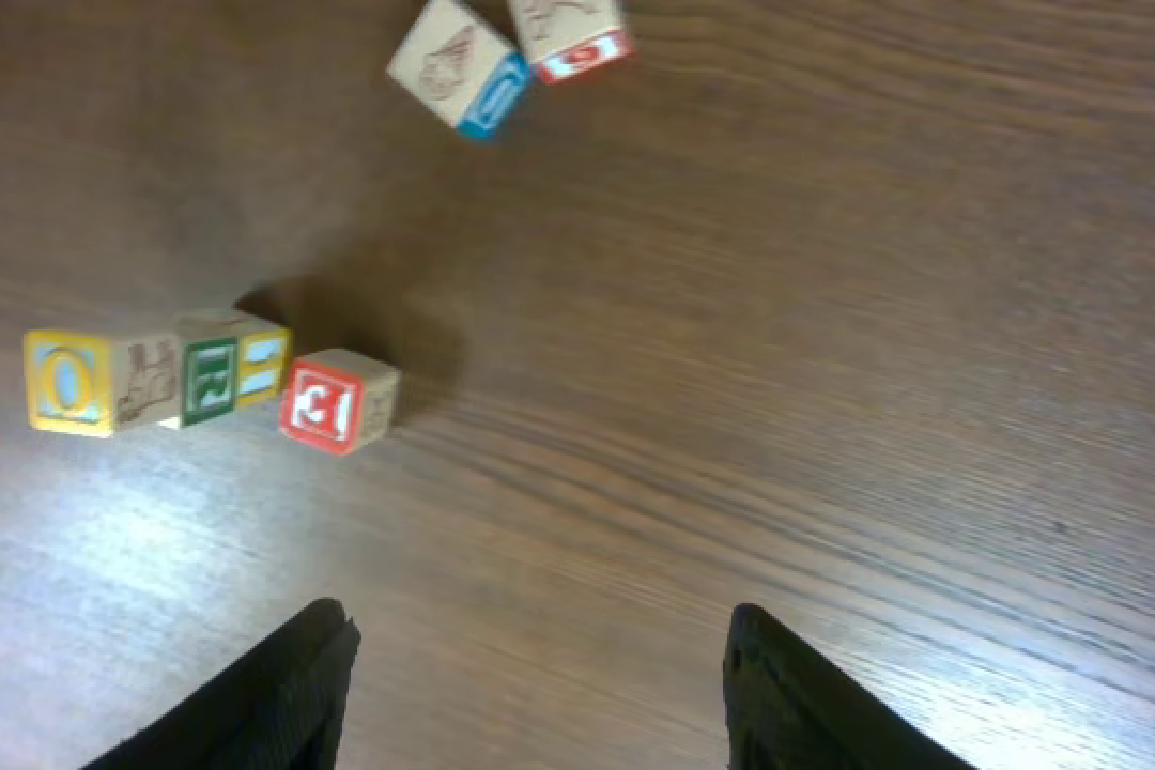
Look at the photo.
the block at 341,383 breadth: 0.040 m
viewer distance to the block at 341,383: 0.250 m
